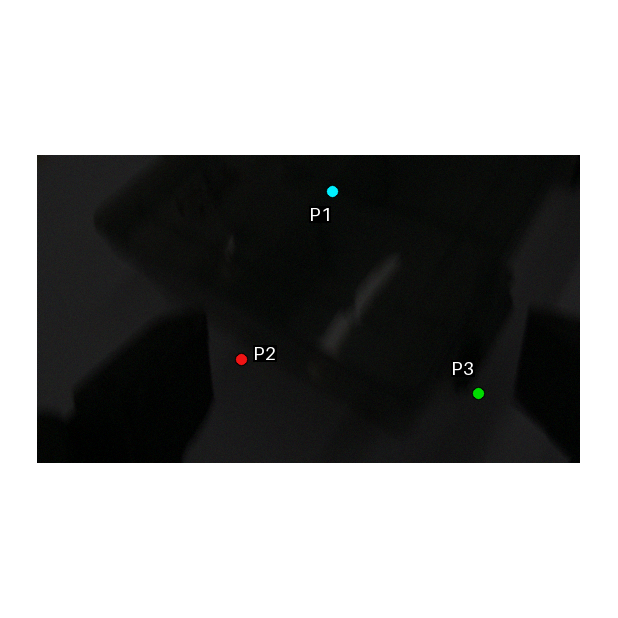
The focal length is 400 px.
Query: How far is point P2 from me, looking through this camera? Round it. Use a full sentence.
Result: The distance between the lens and point P2 is 17 cm.
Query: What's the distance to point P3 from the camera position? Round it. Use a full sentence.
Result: The distance from the camera to point P3 is 14 cm.
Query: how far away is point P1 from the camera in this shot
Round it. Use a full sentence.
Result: Point P1 sits 15 cm from the camera.
